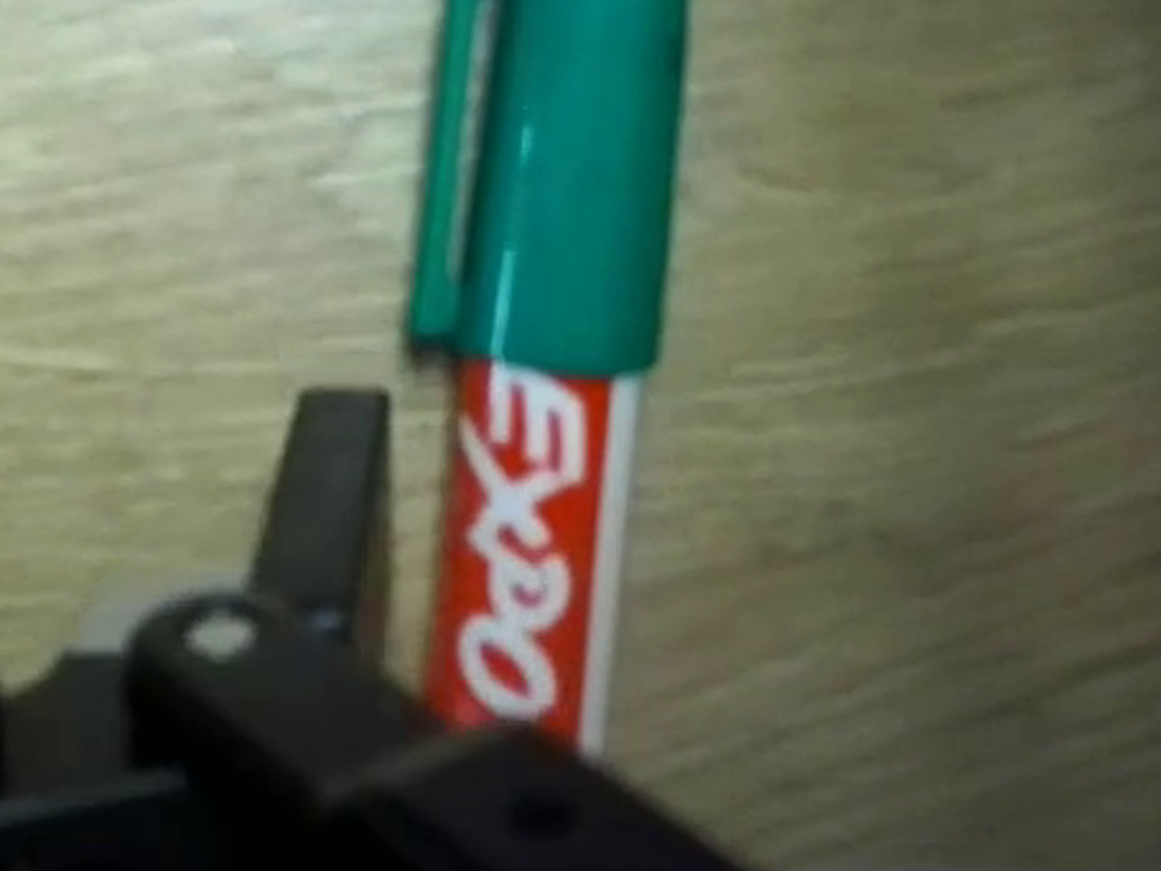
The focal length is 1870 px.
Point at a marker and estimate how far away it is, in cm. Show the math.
Pixel: (538, 301)
Opposite edges: (419, 247), (664, 274)
Span in pixels = sqrt((664 - 419)^2 + (274 - 247)^2) = 246 px
Actual span ≈ 2.3 cm
Distance from the camera = focal length * actual span / span in pixels = 1870 * 2.3 / 246 = 17.5 cm
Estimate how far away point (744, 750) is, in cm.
19.1
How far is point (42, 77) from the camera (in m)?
0.176
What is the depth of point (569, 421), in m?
0.169
